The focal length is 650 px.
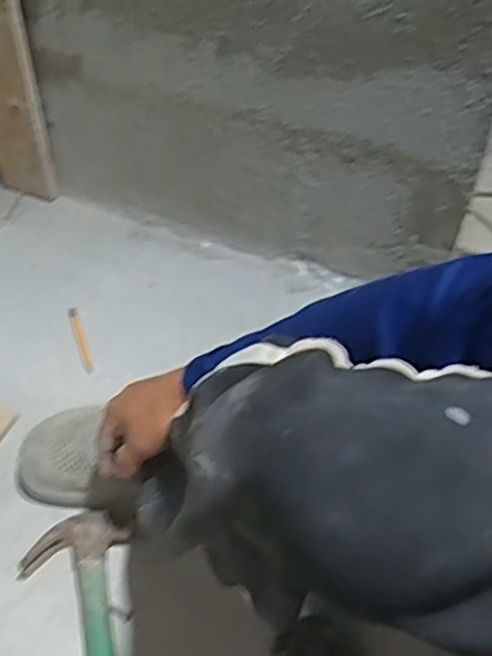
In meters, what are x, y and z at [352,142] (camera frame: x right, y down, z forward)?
(0.123, -0.218, 0.770)

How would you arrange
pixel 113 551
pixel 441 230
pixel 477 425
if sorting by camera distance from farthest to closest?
pixel 441 230 → pixel 113 551 → pixel 477 425

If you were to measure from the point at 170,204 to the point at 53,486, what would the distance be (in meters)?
0.450

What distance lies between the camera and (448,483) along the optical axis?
10.20 inches

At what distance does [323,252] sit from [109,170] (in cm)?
33.6

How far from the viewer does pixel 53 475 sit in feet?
2.191

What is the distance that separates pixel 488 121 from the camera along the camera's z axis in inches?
27.55

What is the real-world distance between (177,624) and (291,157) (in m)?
0.532

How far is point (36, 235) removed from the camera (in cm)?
97.9

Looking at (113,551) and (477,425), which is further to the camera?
(113,551)

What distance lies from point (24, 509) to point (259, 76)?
0.553 m

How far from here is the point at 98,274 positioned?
96.5 centimetres

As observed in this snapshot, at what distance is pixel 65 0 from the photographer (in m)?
0.773

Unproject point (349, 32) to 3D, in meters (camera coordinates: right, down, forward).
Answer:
(0.107, -0.308, 0.677)

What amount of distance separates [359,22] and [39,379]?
547 mm

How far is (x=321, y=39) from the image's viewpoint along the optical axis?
0.695m

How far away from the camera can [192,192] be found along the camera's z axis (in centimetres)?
91.2

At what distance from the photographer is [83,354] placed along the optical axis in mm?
832

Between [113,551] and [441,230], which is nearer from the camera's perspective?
[113,551]

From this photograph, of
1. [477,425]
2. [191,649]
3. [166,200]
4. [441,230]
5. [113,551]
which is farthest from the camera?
[166,200]

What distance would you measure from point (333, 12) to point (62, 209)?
0.520 m

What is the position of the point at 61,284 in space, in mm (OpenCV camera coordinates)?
(-274, -65, 944)

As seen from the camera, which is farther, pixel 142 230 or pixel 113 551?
pixel 142 230
